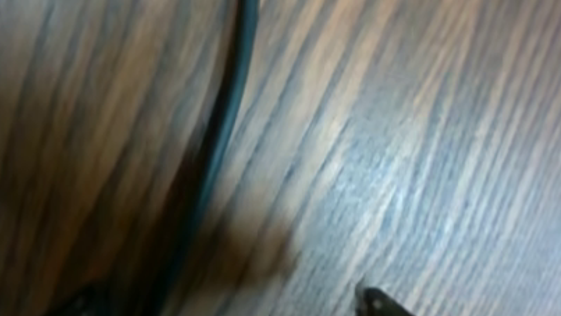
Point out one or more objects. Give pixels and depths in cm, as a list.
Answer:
- table (228, 311): 10.7 cm

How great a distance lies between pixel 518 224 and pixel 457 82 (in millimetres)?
48

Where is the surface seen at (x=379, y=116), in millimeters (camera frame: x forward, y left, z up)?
(109, -23, 10)

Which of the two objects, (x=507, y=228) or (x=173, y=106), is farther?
(x=507, y=228)

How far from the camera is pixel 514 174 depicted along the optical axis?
0.423 feet

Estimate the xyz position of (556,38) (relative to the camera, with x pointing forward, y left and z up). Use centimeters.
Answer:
(12.3, -7.1, 3.1)

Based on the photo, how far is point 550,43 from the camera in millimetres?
123

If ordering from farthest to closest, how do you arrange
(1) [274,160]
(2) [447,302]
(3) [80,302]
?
(2) [447,302]
(1) [274,160]
(3) [80,302]

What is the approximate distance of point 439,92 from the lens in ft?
0.37

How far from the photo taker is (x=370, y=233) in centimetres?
11.6

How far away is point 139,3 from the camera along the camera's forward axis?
84mm

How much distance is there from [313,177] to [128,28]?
5.2 centimetres

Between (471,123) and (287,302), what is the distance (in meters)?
0.07

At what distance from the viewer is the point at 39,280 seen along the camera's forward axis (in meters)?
0.09

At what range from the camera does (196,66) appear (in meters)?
0.09

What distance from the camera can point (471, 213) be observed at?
127 mm

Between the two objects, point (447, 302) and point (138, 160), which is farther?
point (447, 302)

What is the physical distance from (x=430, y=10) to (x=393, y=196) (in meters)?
0.04
